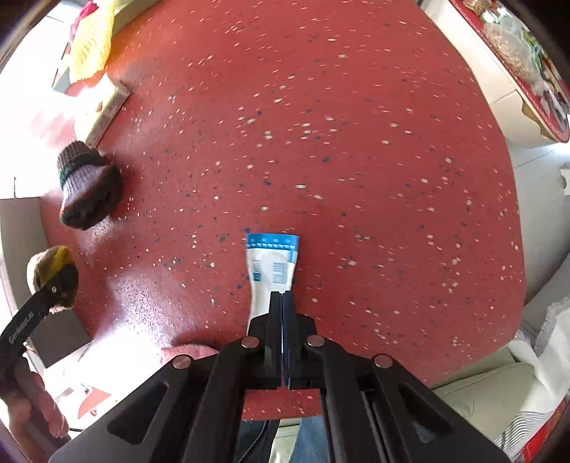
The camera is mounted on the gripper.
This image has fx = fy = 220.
Question: Quick one: depth of pixel [149, 210]? [m] Tell me briefly.
Answer: Close to 0.178 m.

Question: How far back from the lens is pixel [178, 74]? [m] Tell me briefly.
Answer: Its depth is about 0.156 m.

Question: distance from camera to pixel [146, 124]? [m] Tell me briefly.
Answer: 0.169 m, roughly.

Question: Compute the depth of pixel [116, 376] in camera coordinates. [m] Tell me briefly.
Answer: 0.221 m or so.

Question: What depth would a depth sensor at the camera report for pixel [328, 165]? [m] Tell me briefly.
Answer: 0.156 m.

Question: depth from camera for pixel [356, 289]
[m] Tell me briefly.
Answer: Somewhere near 0.162 m.

